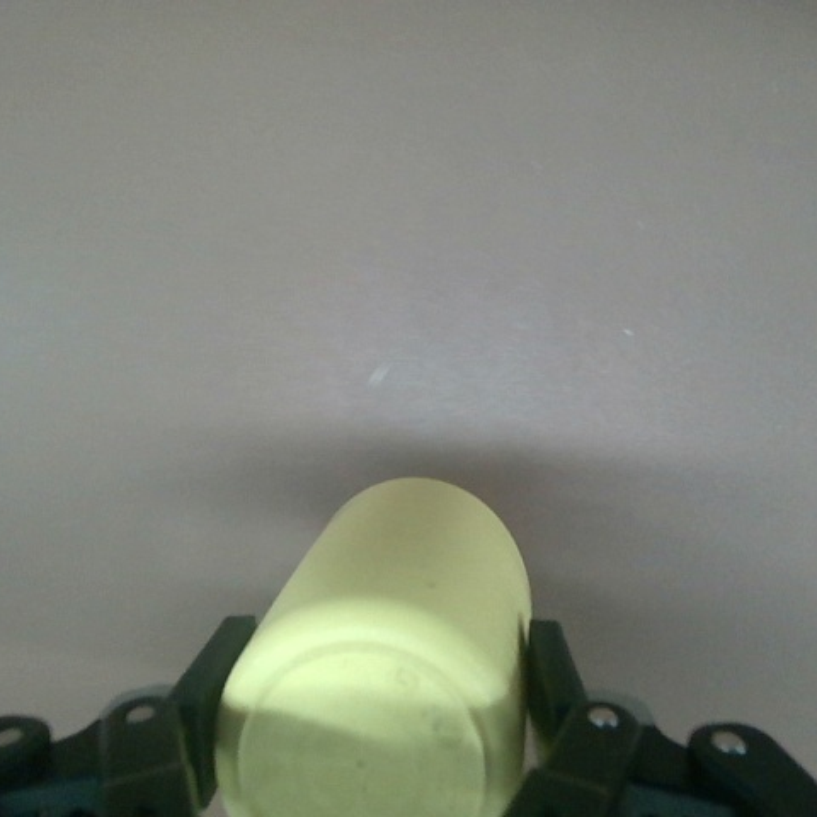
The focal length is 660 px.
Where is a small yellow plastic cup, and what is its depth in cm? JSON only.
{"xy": [373, 702], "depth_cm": 11.3}
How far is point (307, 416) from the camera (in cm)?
24.8
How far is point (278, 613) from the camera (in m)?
0.13
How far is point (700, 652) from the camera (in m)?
0.24
